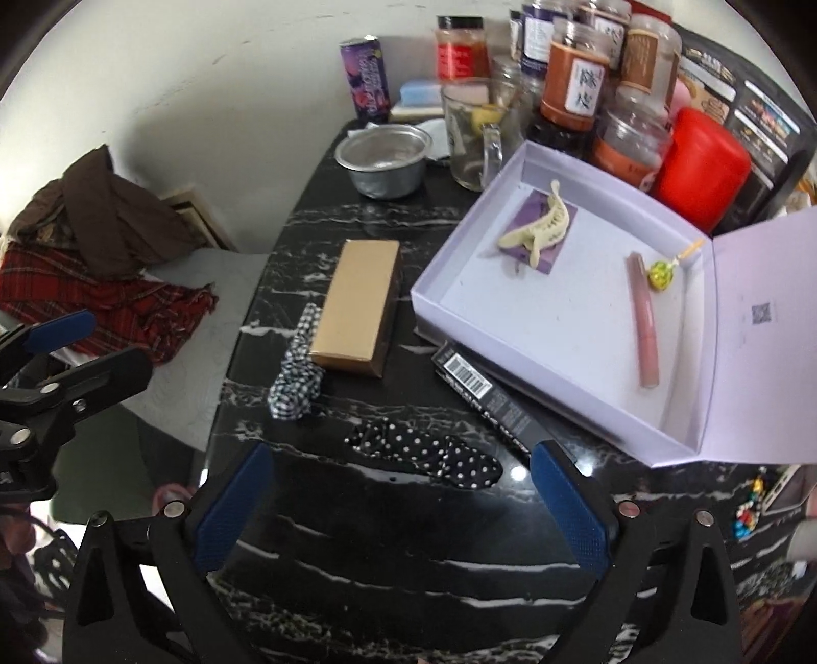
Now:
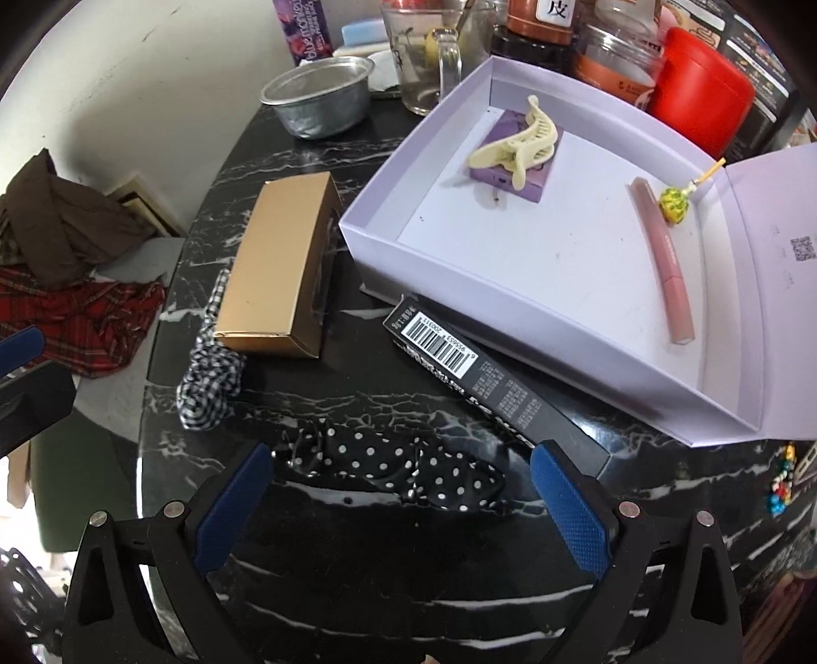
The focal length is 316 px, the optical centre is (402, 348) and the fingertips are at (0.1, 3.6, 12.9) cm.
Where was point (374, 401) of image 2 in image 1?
[418, 411]
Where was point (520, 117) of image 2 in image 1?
[543, 198]
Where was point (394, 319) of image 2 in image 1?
[439, 357]
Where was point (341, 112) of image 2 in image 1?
[404, 181]
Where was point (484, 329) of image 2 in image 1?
[499, 369]
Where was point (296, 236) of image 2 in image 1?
[375, 290]
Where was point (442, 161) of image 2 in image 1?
[479, 236]
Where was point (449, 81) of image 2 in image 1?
[491, 169]
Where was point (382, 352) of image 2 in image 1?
[426, 377]
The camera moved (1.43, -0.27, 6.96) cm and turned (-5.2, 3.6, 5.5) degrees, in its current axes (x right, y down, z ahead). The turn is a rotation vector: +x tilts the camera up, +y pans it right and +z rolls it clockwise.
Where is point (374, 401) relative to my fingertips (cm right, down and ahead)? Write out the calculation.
Match in image 1: (418, 411)
Lens distortion: small
With the camera's turn undone = (418, 411) rotated by (5.2, -3.6, -5.5) degrees = (403, 381)
Shift in x = 403 - 374 = 29 px
Pixels from centre = 403 - 402 = 1 px
Depth = (focal length * move right - pixels from centre * move ahead) / shift = (316 * 1.43 - 1 * 6.96) / 29 = (451.88 - 6.96) / 29 = 444.92 / 29 = 15.3 cm
Right of the camera = (x - centre x) * depth / focal length = (374 - 402) * 15.3 / 316 = -1.4 cm
Down from the camera = (y - centre y) * depth / focal length = (401 - 348) * 15.3 / 316 = 2.6 cm
From the fingertips = (right, down, depth) - fingertips = (-1.4, 2.6, 15.3) - (0.1, 3.6, 12.9) = (-1.5, -1.0, 2.4) cm
Would the fingertips close on that exact spot? no
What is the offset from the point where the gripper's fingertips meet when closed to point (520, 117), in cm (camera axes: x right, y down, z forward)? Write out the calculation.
Match in image 1: (543, 198)
Lens distortion: too large to triangulate
Depth: about 18.3 cm
Right of the camera: about 9.1 cm
Down from the camera: about -17.9 cm
From the fingertips = (right, down, depth) - fingertips = (9.1, -17.9, 18.3) - (0.1, 3.6, 12.9) = (9.0, -21.5, 5.4) cm
Would the fingertips close on that exact spot? no
